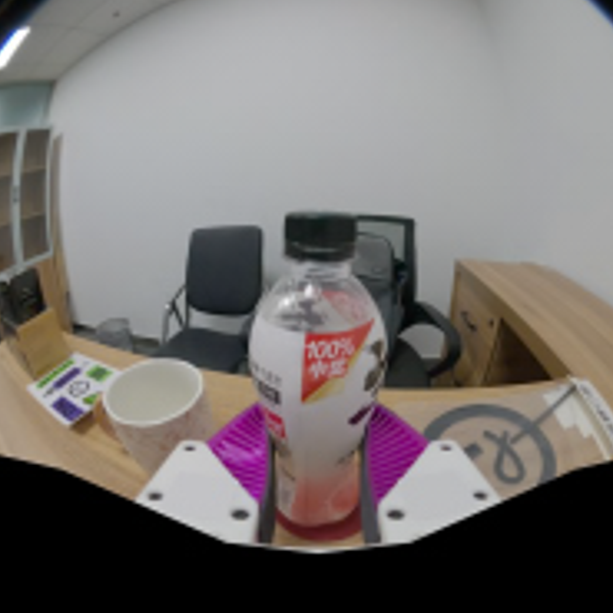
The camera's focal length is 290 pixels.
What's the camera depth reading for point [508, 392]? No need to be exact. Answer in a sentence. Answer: The distance from the camera to point [508, 392] comes out to 0.29 m.
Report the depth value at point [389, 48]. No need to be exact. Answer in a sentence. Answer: Relative to the camera, point [389, 48] sits at a depth of 0.95 m.
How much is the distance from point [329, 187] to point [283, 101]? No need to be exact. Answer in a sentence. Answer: The segment joining point [329, 187] and point [283, 101] has a length of 0.52 m.
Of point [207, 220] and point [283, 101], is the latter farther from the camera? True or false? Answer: false
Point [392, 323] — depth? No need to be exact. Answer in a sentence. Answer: The range from the camera to point [392, 323] is 0.85 m.
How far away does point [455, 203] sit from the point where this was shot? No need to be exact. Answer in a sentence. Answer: Point [455, 203] sits 1.20 m from the camera.
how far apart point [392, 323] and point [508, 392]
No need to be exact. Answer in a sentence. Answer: In the real scene, point [392, 323] and point [508, 392] are separated by 0.56 m, point to point.
